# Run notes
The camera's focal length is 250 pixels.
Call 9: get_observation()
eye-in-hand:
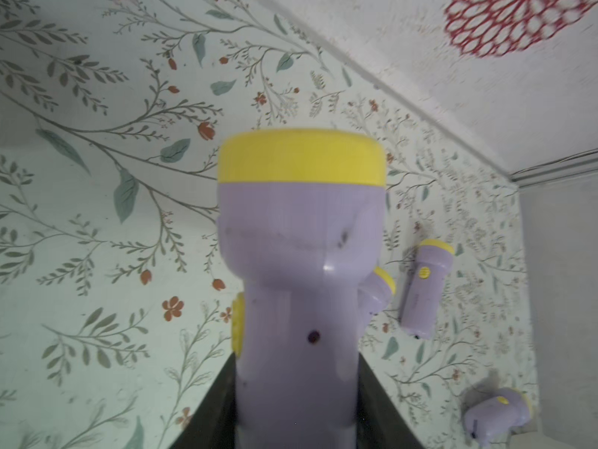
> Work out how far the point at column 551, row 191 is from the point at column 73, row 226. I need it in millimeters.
About 889 millimetres
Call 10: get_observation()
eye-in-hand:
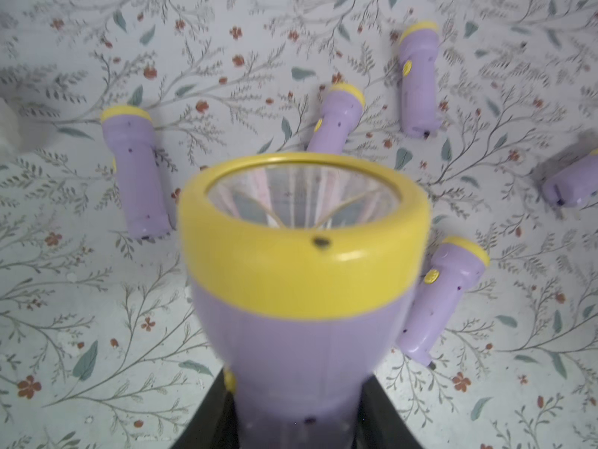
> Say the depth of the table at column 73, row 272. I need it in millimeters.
About 247 millimetres
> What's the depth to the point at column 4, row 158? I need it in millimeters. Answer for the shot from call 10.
About 260 millimetres
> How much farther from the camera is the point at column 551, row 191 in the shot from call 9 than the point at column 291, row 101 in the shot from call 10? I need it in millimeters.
310 millimetres
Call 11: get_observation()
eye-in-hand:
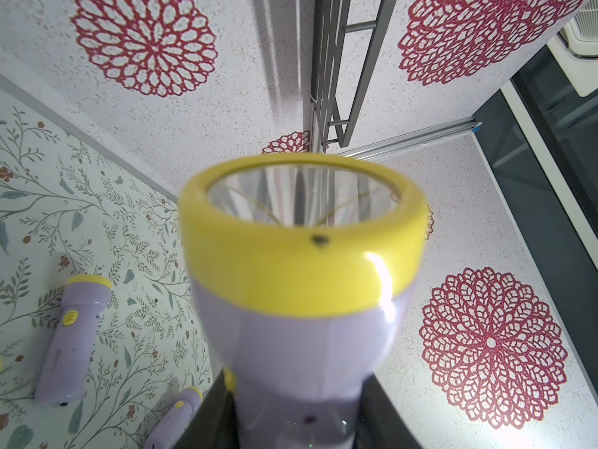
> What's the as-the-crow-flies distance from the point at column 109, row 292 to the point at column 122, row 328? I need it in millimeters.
About 92 millimetres
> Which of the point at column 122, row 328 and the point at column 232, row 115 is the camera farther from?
The point at column 232, row 115
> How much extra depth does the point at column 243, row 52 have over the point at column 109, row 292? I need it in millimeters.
About 62 millimetres
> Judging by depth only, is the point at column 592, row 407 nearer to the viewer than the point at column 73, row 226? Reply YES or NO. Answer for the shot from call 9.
NO
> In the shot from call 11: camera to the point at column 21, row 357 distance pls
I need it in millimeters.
About 237 millimetres
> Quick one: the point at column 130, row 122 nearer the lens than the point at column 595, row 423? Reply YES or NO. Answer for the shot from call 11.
YES
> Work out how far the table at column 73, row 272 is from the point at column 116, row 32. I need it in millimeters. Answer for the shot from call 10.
About 263 millimetres
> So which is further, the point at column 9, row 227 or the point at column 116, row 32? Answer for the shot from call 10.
The point at column 116, row 32
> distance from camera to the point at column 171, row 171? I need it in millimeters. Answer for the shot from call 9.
About 216 millimetres
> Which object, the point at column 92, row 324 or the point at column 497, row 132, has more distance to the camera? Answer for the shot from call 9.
The point at column 497, row 132
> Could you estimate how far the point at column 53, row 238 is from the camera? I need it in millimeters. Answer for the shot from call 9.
About 172 millimetres
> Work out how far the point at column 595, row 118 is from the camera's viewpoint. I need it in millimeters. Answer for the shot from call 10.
About 327 millimetres
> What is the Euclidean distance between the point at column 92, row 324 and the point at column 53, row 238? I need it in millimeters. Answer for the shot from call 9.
About 61 millimetres
